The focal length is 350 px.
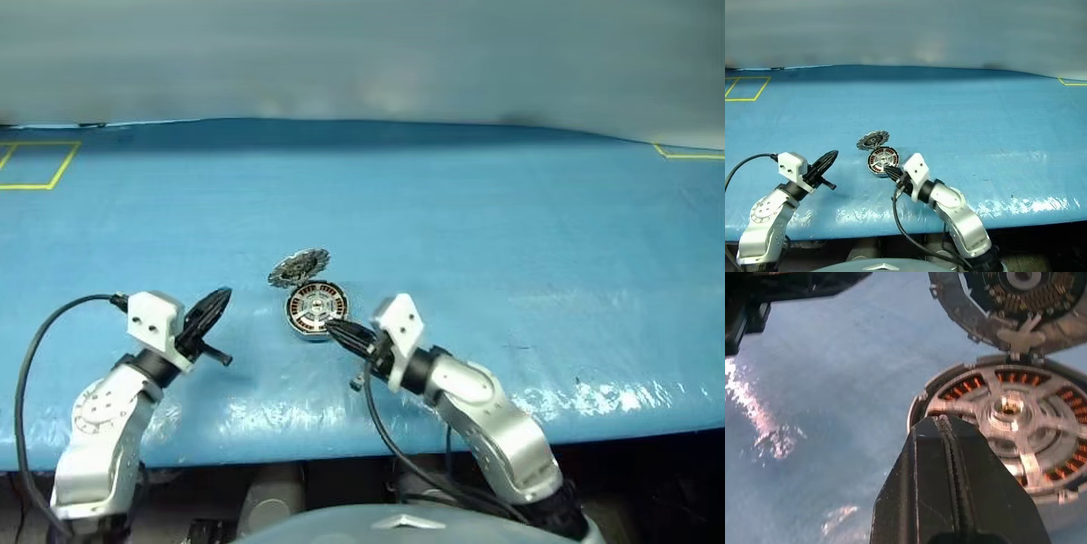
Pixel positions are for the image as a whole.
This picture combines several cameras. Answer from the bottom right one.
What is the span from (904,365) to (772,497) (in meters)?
0.127

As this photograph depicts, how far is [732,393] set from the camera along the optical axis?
0.277 metres

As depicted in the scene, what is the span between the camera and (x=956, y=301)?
17.4cm

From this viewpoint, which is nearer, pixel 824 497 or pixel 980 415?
pixel 980 415

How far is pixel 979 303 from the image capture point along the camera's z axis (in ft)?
0.564

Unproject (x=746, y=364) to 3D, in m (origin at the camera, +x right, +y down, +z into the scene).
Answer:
(-0.144, -0.039, 0.308)

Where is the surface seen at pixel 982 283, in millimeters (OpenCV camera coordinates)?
(37, -59, 164)

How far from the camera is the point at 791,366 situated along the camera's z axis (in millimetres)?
289

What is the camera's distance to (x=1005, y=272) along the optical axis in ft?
0.512

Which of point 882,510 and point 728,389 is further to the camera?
point 728,389

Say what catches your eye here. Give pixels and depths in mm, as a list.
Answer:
- spoked rotor [1008,409]: 166 mm

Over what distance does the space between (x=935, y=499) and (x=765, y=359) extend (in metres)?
0.282

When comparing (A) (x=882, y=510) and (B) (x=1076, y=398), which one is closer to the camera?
(A) (x=882, y=510)

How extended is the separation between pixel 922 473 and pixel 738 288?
0.576 ft

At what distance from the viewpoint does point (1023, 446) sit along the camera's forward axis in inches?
6.00

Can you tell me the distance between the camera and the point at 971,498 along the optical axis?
2.59 inches

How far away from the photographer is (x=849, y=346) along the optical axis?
0.970ft
